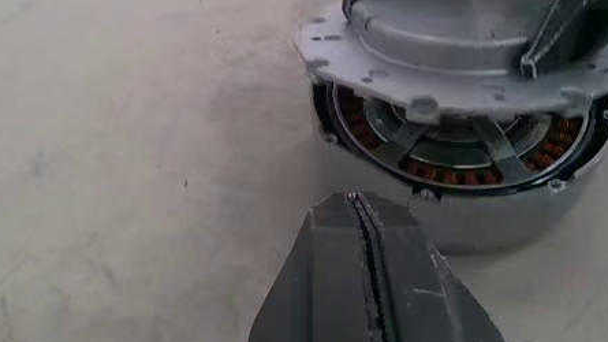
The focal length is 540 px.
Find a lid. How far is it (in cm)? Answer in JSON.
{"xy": [469, 40], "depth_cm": 12.4}
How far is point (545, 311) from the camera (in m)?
0.13
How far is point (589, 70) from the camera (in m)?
0.12
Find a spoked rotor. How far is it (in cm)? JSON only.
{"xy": [462, 137], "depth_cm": 13.3}
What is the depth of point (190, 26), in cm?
23.9
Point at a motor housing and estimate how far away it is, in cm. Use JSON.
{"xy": [476, 178], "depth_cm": 12.8}
